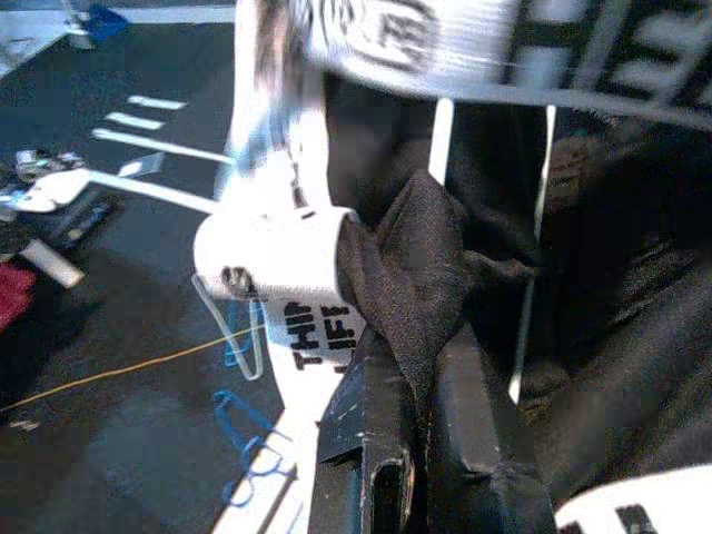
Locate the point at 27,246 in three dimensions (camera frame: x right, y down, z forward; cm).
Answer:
(-65.6, -4.0, 88.5)

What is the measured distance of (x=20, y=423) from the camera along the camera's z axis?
3.239 feet

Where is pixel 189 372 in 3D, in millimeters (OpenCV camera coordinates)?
(-367, 227, 970)

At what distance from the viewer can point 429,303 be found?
7.7 cm

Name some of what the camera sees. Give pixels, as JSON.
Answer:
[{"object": "white printed strap", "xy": [466, 50]}]

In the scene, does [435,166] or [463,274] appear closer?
[463,274]

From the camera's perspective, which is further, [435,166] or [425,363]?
[435,166]

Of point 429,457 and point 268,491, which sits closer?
point 429,457

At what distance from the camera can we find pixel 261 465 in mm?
833

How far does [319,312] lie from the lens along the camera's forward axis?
0.115 m

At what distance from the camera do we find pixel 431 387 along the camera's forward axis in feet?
0.231

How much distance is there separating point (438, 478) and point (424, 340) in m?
0.021

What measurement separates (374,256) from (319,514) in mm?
47

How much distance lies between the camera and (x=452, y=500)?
5.9cm

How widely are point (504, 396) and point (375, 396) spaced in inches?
0.78

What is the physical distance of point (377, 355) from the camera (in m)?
0.073

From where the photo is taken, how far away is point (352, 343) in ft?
0.374

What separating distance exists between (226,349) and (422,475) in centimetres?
97.7
